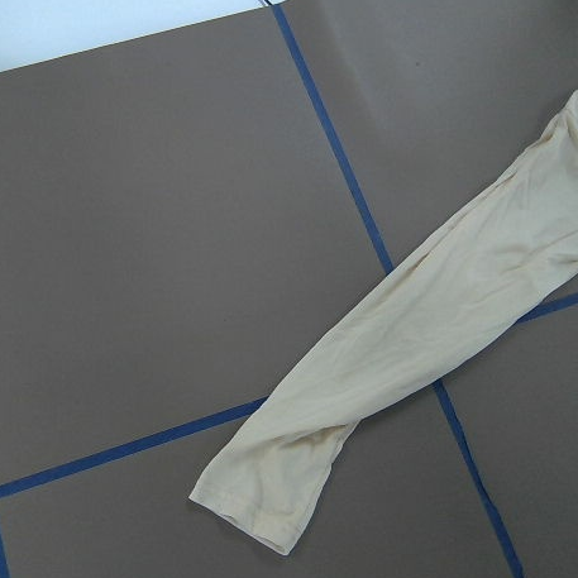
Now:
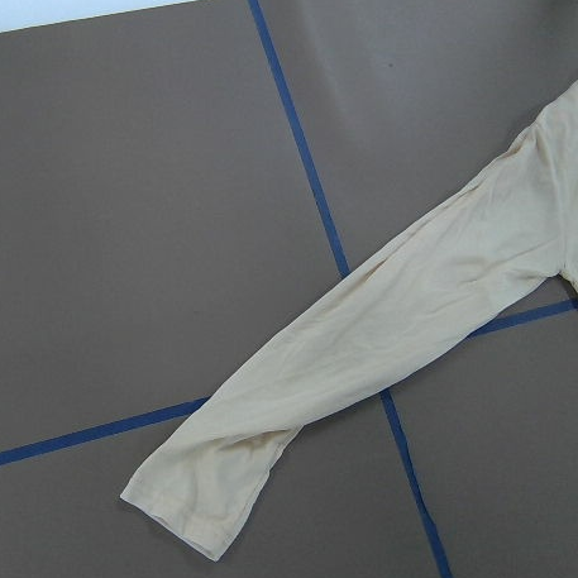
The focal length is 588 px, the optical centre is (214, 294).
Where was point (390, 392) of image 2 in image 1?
[442, 382]
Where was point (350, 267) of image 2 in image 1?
[394, 262]
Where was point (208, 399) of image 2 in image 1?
[266, 398]
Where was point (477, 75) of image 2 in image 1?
[503, 67]
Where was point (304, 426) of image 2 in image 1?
[361, 420]
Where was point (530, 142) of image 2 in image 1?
[562, 128]
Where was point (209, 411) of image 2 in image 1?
[268, 410]
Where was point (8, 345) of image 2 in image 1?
[71, 359]
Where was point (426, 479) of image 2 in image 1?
[486, 465]
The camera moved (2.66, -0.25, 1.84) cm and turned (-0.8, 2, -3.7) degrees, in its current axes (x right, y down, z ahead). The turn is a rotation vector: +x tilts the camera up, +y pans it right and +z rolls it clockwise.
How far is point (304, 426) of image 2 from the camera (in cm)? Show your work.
Same point in image 1: (361, 420)
Lens distortion: small
Corrected for the turn = (361, 420) rotated by (0.8, -2, 3.7) degrees = (331, 419)
Parallax in x = 331 - 304 = 27 px
Pixels from centre = 331 - 214 = 117 px
Depth = (focal length × move right - pixels from centre × move ahead) / parallax = (588 × 2.66 - 117 × 1.84) / 27 = (1564.08 - 215.28) / 27 = 1348.8 / 27 = 50.0 cm
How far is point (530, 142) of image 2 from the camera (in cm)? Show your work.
Same point in image 1: (562, 128)
Lens distortion: small
Corrected for the turn = (562, 128) rotated by (0.8, -2, 3.7) degrees = (546, 144)
Parallax in x = 546 - 530 = 16 px
Pixels from centre = 546 - 214 = 332 px
Depth = (focal length × move right - pixels from centre × move ahead) / parallax = (588 × 2.66 - 332 × 1.84) / 16 = (1564.08 - 610.88) / 16 = 953.2 / 16 = 59.6 cm
